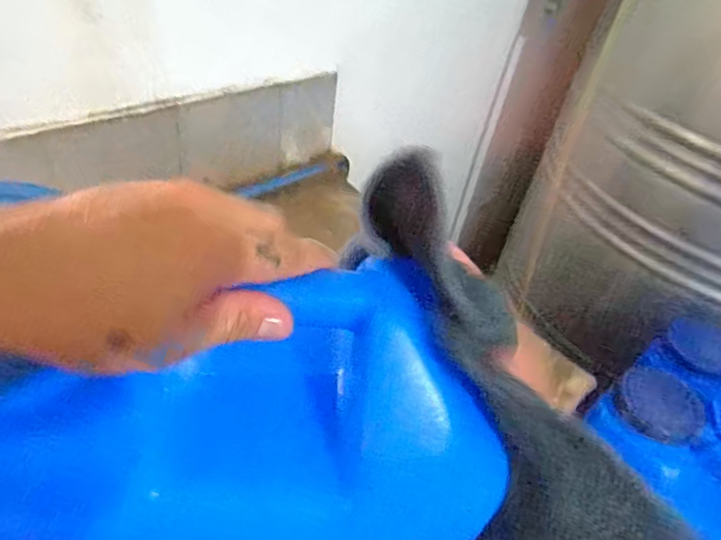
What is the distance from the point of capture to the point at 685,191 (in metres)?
1.02

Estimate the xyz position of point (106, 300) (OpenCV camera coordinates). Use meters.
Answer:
(-0.090, 0.011, 0.183)

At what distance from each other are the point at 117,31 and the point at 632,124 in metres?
0.89

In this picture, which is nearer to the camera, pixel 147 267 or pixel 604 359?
pixel 147 267

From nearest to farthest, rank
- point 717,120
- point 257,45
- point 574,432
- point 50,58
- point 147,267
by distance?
point 147,267 < point 574,432 < point 50,58 < point 257,45 < point 717,120

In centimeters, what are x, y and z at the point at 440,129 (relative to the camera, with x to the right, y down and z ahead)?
(20.9, -37.7, 148.1)

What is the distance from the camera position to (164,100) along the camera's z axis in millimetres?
826

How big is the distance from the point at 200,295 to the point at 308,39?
33.03 inches

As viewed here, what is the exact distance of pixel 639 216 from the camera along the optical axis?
1079 millimetres

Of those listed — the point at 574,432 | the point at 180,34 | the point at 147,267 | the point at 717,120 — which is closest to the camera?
the point at 147,267

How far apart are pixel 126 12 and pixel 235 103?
0.22 metres

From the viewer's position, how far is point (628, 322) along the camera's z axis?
114.6 cm

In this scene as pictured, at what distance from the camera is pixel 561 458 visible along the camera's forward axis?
25.2cm

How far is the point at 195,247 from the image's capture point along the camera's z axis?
0.20 metres

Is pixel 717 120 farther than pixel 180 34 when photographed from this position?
Yes

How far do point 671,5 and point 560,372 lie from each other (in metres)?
0.67

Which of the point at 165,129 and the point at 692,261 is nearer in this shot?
the point at 165,129

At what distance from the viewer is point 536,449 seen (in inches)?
10.06

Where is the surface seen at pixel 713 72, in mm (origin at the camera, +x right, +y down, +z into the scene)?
(593, -333, 968)

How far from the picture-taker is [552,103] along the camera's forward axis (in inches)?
56.91

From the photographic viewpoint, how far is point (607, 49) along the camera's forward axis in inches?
40.71

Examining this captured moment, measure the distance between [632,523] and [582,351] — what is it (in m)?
1.06

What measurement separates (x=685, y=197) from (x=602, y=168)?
153mm
